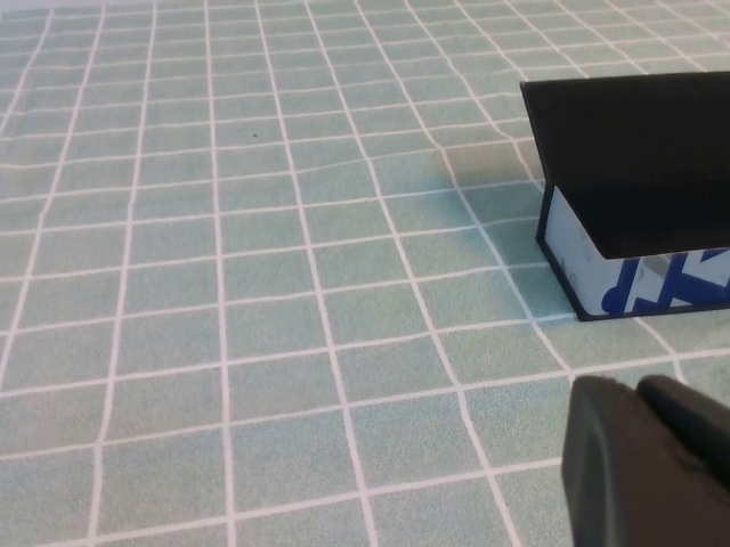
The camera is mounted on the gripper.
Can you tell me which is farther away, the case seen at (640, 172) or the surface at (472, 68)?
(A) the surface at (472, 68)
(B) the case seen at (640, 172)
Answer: (A) the surface at (472, 68)
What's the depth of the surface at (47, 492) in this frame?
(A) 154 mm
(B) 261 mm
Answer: (B) 261 mm
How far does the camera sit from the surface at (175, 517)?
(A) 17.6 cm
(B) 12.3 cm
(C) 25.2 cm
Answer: (C) 25.2 cm
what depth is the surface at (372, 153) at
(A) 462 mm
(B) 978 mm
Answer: (A) 462 mm
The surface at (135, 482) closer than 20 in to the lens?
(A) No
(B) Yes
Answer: (B) Yes
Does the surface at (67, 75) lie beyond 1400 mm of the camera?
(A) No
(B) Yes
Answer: (A) No
